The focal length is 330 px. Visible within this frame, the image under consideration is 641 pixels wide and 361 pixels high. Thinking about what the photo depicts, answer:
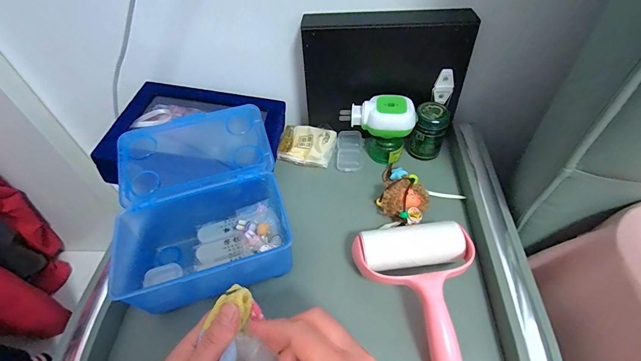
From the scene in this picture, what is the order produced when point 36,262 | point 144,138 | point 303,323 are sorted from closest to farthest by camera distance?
point 303,323 → point 144,138 → point 36,262

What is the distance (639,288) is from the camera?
0.260 metres

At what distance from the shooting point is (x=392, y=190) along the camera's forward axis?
375mm

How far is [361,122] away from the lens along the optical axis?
411 millimetres

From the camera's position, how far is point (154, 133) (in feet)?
1.284

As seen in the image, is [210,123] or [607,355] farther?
[210,123]

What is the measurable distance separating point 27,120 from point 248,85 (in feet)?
1.904

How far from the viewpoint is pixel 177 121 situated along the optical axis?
1.317ft

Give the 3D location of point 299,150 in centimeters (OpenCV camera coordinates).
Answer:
(-2.9, -4.2, 45.7)

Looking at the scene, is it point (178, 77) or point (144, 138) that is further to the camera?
point (178, 77)

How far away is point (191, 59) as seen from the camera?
0.460 m

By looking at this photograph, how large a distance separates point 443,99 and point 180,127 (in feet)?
1.099

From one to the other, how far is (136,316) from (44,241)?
1.848 ft

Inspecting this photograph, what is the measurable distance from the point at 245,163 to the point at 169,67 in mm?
212

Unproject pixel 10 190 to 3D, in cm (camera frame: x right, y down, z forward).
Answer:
(-57.3, 1.9, 61.1)

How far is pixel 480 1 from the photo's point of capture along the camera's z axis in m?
0.392

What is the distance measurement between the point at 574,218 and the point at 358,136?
0.265 meters

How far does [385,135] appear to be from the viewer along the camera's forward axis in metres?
0.412

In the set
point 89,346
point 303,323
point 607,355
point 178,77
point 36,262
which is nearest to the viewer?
point 303,323

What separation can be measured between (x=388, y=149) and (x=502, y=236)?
17.0cm

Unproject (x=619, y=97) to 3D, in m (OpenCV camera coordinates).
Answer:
(0.209, -0.058, 0.231)

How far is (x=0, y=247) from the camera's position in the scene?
0.613m

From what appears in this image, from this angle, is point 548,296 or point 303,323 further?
point 548,296
